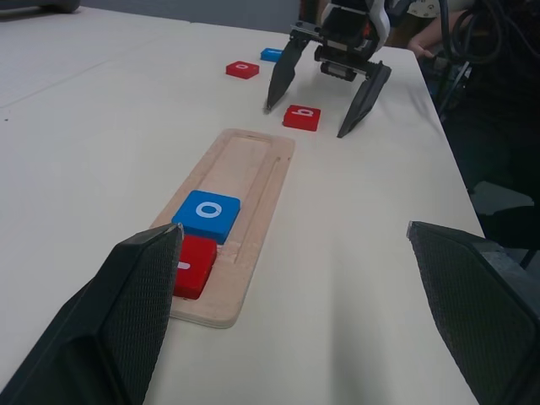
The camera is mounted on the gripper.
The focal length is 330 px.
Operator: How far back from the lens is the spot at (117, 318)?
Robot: 0.062 meters.
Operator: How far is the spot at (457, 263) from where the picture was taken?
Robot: 0.078 meters.
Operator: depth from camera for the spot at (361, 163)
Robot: 0.264 meters.
